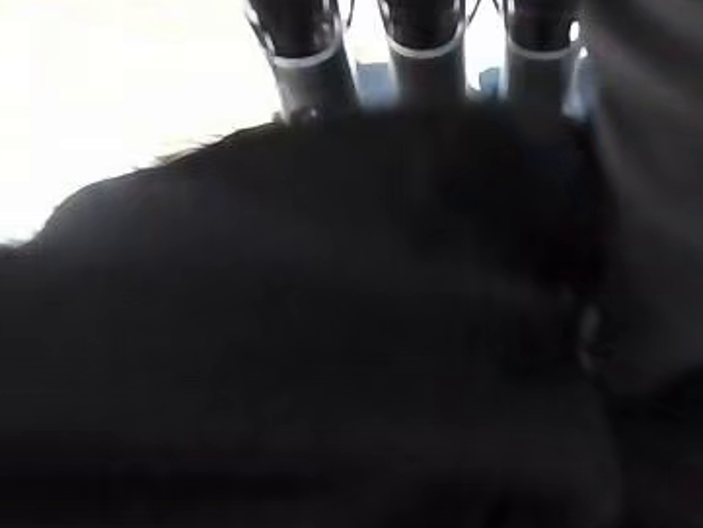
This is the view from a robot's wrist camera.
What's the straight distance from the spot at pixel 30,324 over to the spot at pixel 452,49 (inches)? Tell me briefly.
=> Around 3.1 inches, point to point.
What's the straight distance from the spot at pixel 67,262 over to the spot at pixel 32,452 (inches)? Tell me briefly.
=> Around 0.9 inches, point to point.
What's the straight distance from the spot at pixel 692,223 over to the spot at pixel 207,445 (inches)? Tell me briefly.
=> Around 2.5 inches, point to point.
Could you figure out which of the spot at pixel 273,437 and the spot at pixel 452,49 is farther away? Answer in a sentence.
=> It's the spot at pixel 452,49.
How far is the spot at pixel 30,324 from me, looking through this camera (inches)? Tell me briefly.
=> About 3.0 inches.
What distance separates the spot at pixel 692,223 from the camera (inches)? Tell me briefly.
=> Roughly 2.8 inches.
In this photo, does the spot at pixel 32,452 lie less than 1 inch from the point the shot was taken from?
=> No
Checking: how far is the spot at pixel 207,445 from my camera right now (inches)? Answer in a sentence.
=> That's 2.9 inches.
